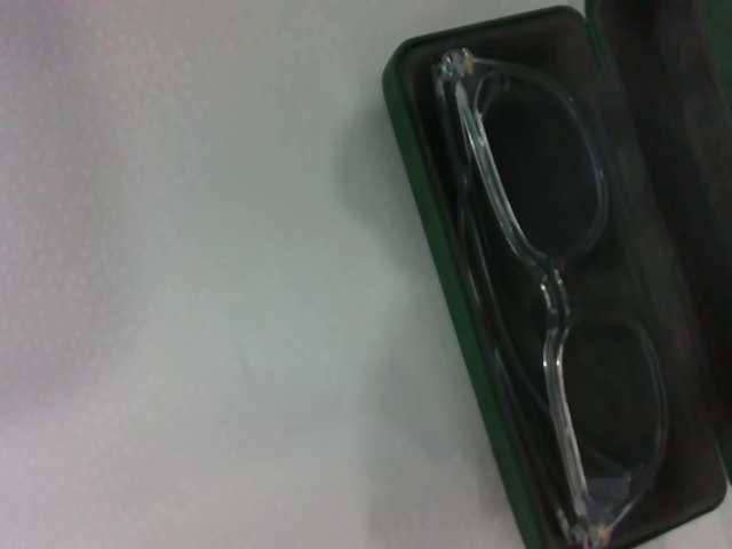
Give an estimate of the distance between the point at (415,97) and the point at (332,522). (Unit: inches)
around 4.8in
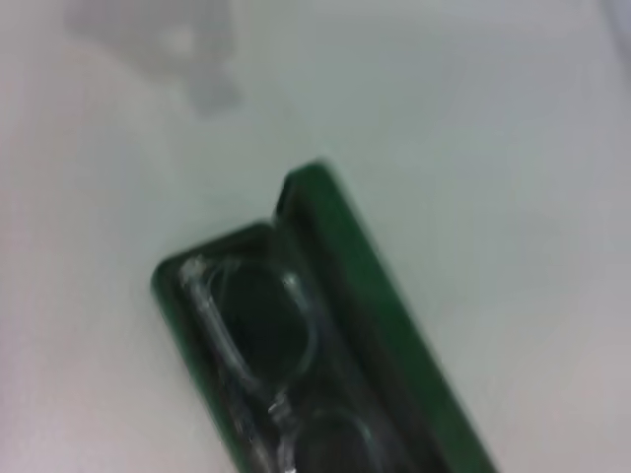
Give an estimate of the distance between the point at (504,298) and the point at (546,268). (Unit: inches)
around 1.6in
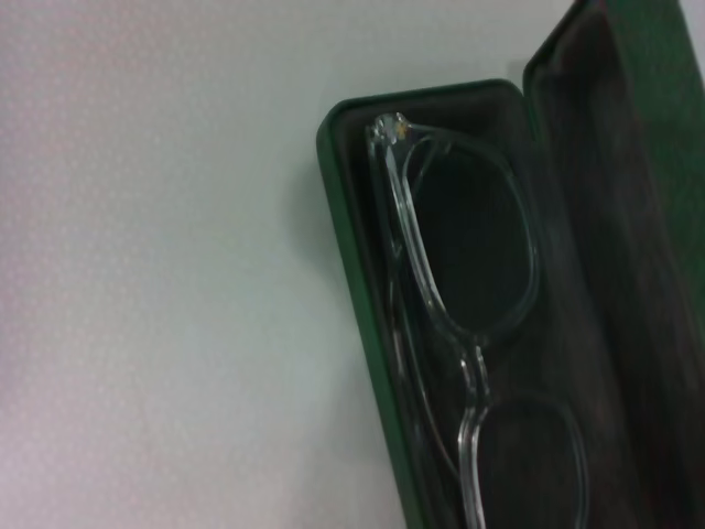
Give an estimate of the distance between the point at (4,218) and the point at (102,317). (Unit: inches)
around 1.4in
